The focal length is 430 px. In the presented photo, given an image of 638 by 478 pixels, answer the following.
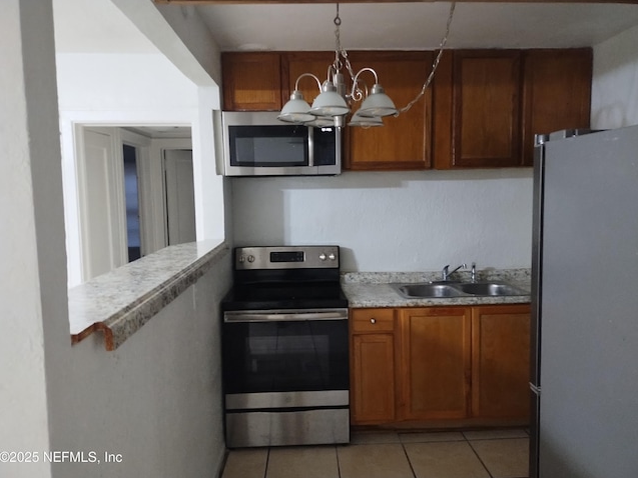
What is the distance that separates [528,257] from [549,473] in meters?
1.66

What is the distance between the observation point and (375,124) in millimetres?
1703

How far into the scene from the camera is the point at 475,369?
244 cm

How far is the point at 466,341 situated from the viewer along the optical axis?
242cm

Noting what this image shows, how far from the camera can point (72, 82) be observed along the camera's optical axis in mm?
2574

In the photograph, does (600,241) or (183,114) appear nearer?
(600,241)

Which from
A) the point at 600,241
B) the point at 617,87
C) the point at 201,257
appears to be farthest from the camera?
the point at 617,87

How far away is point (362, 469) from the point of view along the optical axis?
7.22 feet

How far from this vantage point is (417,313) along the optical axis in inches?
94.3

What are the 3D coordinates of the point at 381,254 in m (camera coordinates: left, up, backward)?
(-0.42, -0.10, -2.90)

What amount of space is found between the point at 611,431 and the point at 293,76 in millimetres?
2199

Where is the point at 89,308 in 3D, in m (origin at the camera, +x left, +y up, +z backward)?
(0.52, -0.16, -0.98)

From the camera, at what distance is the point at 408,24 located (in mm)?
2178

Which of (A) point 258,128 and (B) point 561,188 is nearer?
(B) point 561,188

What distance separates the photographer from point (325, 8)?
1950 millimetres

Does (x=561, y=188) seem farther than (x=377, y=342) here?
No

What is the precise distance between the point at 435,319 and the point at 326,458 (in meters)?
0.95

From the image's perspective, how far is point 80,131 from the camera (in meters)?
2.67

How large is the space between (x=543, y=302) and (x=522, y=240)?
1.49 m

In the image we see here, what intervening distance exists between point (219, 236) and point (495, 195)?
1.81 m

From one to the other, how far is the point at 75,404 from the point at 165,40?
55.2 inches

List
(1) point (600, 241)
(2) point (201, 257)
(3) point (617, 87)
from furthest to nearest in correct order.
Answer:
(3) point (617, 87), (2) point (201, 257), (1) point (600, 241)

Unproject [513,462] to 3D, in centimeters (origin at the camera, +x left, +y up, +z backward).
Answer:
(-101, -116, -224)
